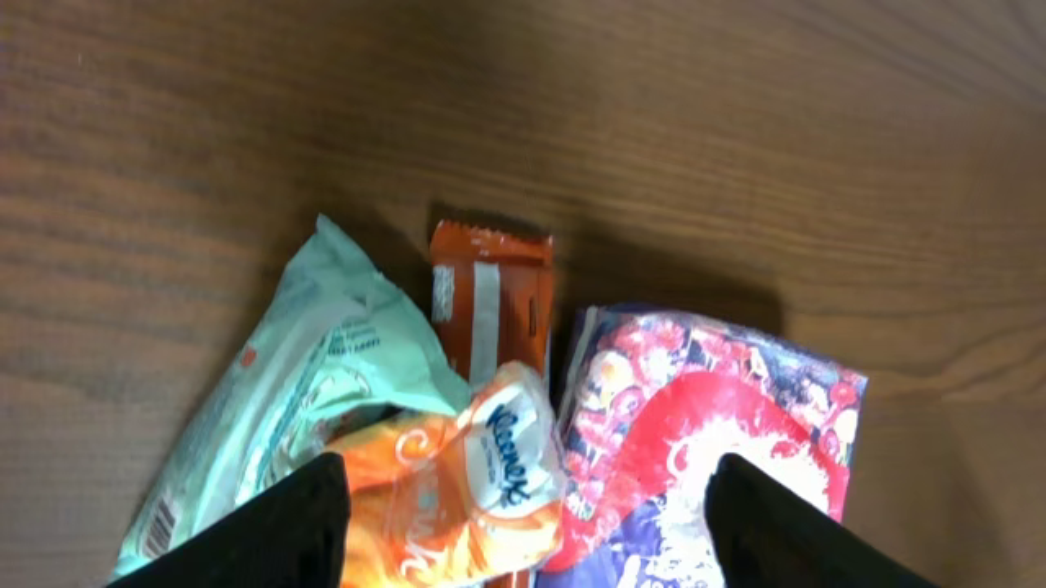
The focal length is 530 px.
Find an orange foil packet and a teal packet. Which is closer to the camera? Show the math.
Orange foil packet: pixel (492, 263), depth: about 19.4 cm
Teal packet: pixel (339, 361), depth: about 14.4 cm
Compare the depths: 14.4 < 19.4
Closer to the camera: teal packet
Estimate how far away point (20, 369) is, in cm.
15.6
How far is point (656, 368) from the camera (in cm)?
17.6
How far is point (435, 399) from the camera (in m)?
0.149
